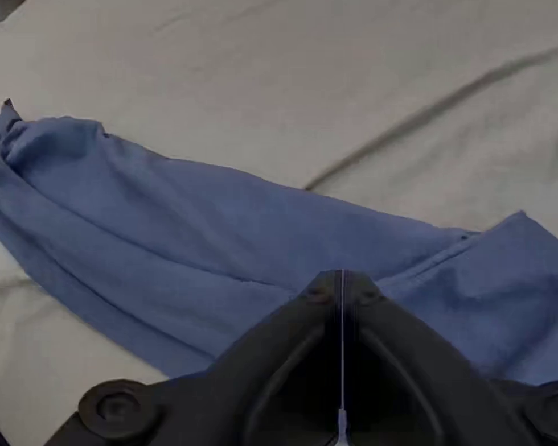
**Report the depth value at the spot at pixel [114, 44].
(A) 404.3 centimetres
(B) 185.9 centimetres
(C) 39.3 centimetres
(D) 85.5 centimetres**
(C)

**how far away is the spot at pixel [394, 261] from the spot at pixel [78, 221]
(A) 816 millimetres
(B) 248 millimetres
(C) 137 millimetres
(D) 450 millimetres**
(B)

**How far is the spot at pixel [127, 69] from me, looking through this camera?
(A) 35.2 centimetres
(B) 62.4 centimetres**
(A)

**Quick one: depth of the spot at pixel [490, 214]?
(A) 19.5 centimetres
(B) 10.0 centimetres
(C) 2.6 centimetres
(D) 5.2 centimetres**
(A)

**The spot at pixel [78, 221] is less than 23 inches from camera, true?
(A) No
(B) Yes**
(B)

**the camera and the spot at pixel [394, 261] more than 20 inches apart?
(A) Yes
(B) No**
(B)

